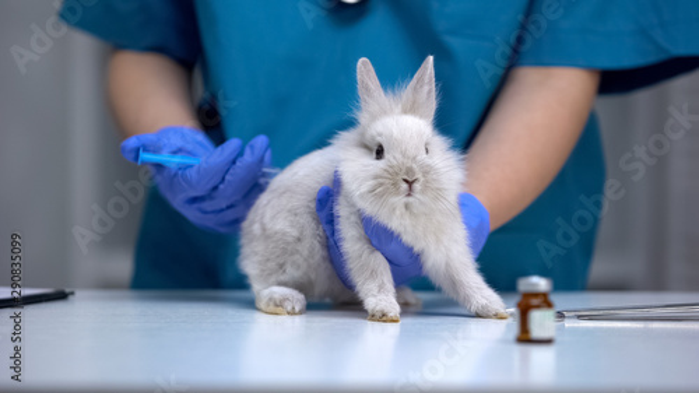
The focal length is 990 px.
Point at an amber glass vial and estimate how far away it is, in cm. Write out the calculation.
Pixel: (536, 311)
Edges: (533, 276), (537, 341)
Size in pixels = √((537 - 533)² + (341 - 276)²) = 65 px
Actual size ≈ 4.6 cm
Distance = focal length · actual size / size in pixels = 990 · 4.6 / 65 = 70.1 cm
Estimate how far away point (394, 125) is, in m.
0.826
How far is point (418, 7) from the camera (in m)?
1.043
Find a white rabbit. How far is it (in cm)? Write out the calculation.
Pixel: (378, 190)
Edges: (260, 308), (445, 140)
Size in pixels = √((445 - 260)² + (308 - 140)²) = 250 px
Actual size ≈ 21.0 cm
Distance = focal length · actual size / size in pixels = 990 · 21.0 / 250 = 83.2 cm
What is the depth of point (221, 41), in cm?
106.6
